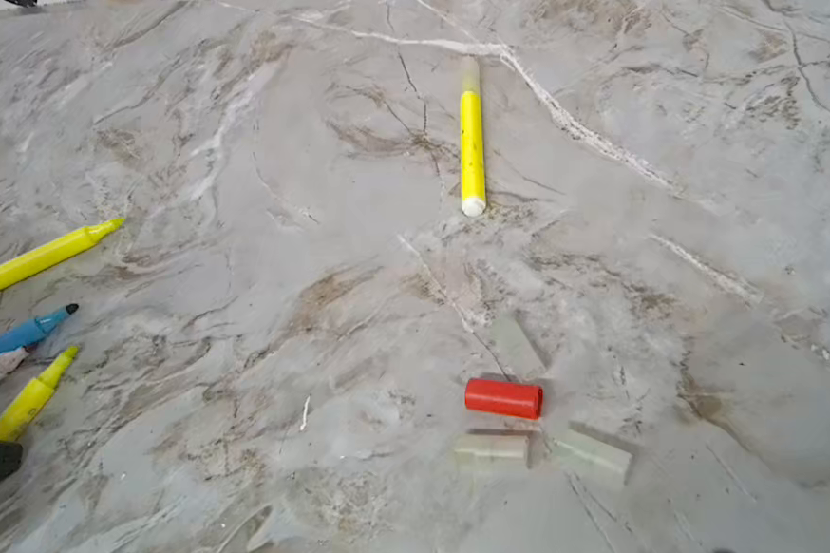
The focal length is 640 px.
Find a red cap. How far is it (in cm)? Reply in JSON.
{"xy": [514, 400], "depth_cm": 32.3}
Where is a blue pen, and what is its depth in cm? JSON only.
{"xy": [39, 329], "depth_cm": 42.8}
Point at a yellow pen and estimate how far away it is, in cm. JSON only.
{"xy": [84, 238], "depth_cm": 47.1}
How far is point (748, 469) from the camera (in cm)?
29.3
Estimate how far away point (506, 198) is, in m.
0.416
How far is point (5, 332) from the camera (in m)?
0.450
